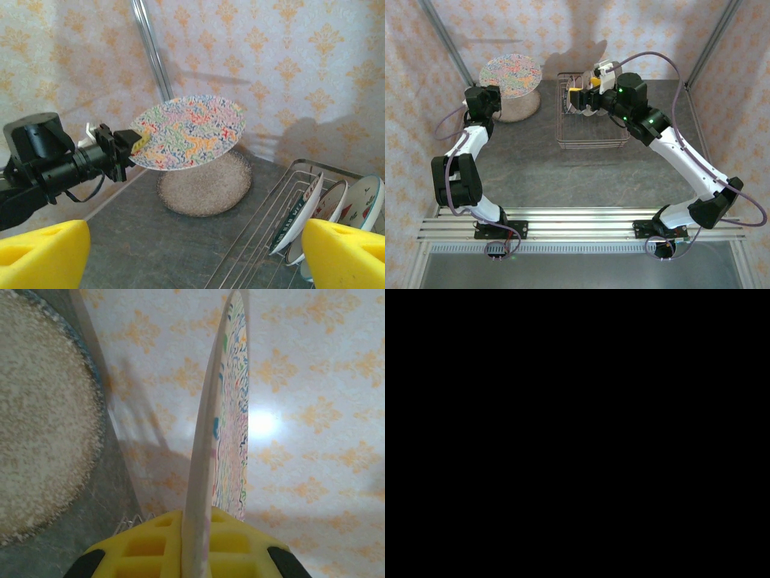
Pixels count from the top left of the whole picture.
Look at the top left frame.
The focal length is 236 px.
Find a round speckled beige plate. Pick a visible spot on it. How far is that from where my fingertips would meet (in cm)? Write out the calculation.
Where the fingertips would meet: at (195, 231), depth ≈ 9.3 cm
Round speckled beige plate: at (207, 180), depth ≈ 67.3 cm
Forward = object depth − fingertip depth = 67.3 − 9.3 = 58.0 cm
Right of the fingertips ≈ 3.6 cm
Down from the fingertips ≈ 7.4 cm
Total distance = √(forward² + right² + down²) = √(58.0² + 3.6² + 7.4²) = 58.6 cm
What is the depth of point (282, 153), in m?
0.650
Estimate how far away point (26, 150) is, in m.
0.317
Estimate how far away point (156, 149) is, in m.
0.450
